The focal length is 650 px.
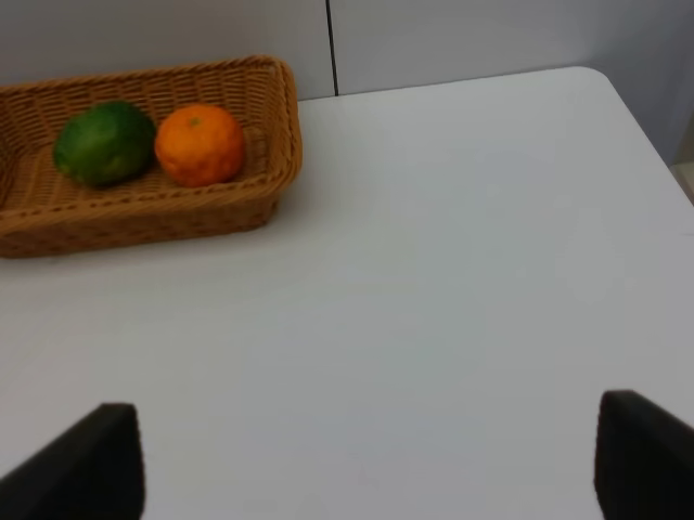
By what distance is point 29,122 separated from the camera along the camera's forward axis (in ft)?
2.092

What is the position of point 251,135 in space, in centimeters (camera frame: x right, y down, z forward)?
(-9.2, -12.5, 63.8)

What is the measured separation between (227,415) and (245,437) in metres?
0.022

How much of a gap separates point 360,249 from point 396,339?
0.096 metres

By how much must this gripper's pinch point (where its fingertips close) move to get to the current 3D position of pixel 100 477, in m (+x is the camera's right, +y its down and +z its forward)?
(-0.043, 0.003, -0.015)

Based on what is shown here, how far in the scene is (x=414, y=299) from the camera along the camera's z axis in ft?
1.597

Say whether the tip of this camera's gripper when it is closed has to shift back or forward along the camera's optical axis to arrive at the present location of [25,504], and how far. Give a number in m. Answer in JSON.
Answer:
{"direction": "back", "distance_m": 0.035}

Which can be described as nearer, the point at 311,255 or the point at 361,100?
the point at 311,255

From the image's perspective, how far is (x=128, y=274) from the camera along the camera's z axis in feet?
1.747

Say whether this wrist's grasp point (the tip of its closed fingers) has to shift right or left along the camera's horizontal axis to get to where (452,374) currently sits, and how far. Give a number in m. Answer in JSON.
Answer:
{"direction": "right", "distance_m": 0.067}

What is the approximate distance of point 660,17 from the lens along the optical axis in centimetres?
65.8

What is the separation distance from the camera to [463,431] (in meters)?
0.407

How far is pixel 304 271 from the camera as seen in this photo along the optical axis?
0.518 meters

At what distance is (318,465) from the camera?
1.314ft

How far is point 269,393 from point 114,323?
0.468ft

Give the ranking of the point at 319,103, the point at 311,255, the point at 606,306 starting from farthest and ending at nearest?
the point at 319,103, the point at 311,255, the point at 606,306

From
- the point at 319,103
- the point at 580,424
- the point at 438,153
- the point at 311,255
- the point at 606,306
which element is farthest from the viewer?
the point at 319,103

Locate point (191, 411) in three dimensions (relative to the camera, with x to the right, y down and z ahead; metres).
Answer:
(-0.102, 0.098, 0.436)

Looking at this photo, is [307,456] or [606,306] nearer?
[307,456]

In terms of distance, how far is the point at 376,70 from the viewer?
67.6 centimetres

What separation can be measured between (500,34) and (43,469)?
65.1 centimetres

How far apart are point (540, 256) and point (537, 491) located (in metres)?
0.191

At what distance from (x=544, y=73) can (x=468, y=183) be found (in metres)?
0.199

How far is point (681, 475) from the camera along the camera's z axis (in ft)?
0.303

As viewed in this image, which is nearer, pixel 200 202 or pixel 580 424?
pixel 580 424

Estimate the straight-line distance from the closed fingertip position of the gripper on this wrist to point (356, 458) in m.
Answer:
0.295

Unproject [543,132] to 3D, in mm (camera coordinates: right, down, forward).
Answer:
(186, -123, 616)
